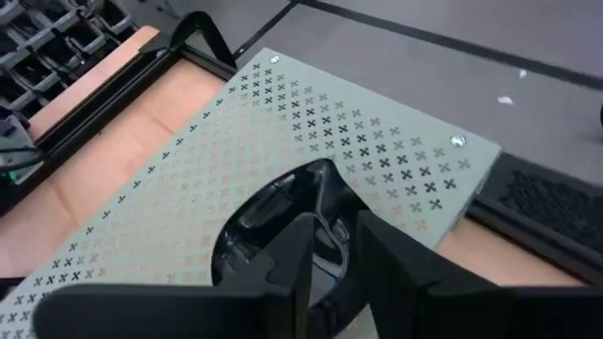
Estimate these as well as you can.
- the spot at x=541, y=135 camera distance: 1216mm
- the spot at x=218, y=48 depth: 579mm
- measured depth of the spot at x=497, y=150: 189mm
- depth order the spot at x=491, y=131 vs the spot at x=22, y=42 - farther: the spot at x=22, y=42
